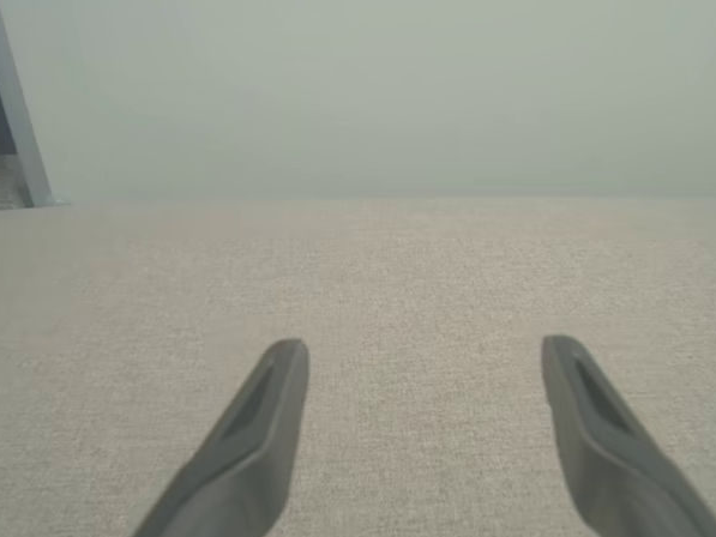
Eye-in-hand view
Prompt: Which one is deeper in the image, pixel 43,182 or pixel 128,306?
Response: Pixel 43,182.

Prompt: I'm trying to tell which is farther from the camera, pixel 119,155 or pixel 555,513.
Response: Pixel 119,155, I'd say.

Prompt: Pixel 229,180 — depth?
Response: Estimated at 0.743 meters.

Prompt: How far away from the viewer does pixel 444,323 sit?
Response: Approximately 0.317 meters.

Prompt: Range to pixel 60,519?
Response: Looks like 0.229 meters.

